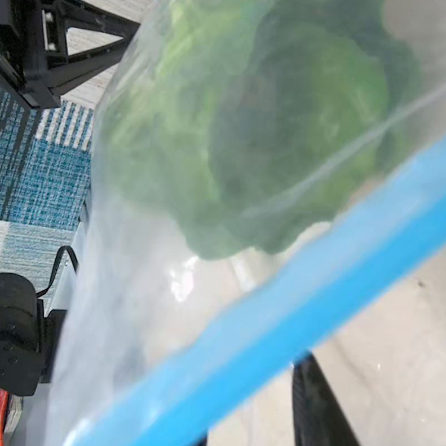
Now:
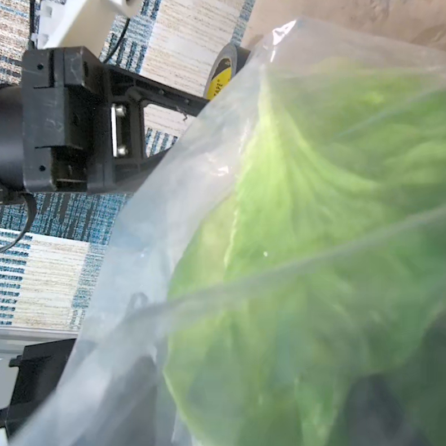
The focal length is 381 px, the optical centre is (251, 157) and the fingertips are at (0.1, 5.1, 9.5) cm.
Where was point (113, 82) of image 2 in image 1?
out of view
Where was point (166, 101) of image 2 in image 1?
[86, 16]
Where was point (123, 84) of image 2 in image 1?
out of view
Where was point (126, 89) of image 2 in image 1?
[53, 1]
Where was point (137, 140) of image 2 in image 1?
[64, 44]
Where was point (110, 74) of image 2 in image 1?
out of view
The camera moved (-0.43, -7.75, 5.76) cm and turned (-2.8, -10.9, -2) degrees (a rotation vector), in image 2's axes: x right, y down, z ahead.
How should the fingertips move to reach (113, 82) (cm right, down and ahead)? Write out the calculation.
In image 1: out of view, so can't triangulate
Depth by eye ≈ 22.0 cm
Right of the camera ≈ -8.0 cm
Down from the camera ≈ -4.0 cm
From the fingertips = (right, down, depth) − fingertips = (-8.0, -4.0, 22.0) − (0.1, 5.1, 9.5) = (-8.1, -9.1, 12.5) cm
If I closed now, would that point be between the fingertips? no
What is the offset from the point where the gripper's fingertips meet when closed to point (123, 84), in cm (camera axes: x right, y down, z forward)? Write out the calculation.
In image 1: out of view, so can't triangulate
Depth by eye ≈ 22.5 cm
Right of the camera ≈ -7.6 cm
Down from the camera ≈ -4.0 cm
From the fingertips = (right, down, depth) − fingertips = (-7.6, -4.0, 22.5) − (0.1, 5.1, 9.5) = (-7.7, -9.1, 13.0) cm
If I closed now, would that point be between the fingertips? no
